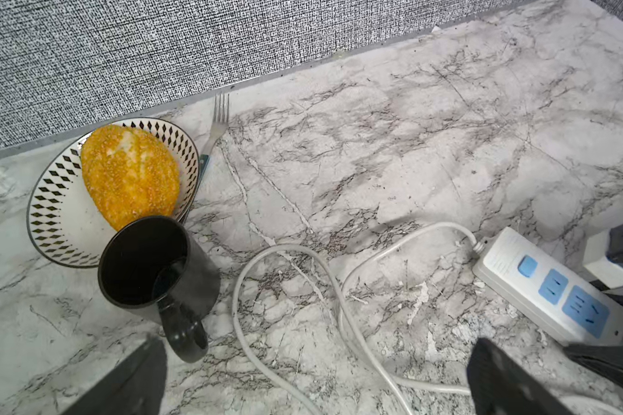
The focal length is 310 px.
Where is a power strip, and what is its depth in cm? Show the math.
Pixel: (576, 314)
Edge pixels: (534, 322), (571, 271)
Size in pixels = √((571 − 534)² + (322 − 271)²) = 63 px
Physical size ≈ 6.1 cm
Depth = focal length × physical size ÷ size in pixels = 310 × 6.1 ÷ 63 = 30.0 cm
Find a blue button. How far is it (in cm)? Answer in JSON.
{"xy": [527, 267], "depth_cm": 31.2}
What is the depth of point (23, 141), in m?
0.491
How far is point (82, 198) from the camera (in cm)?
40.4
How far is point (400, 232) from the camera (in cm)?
37.6
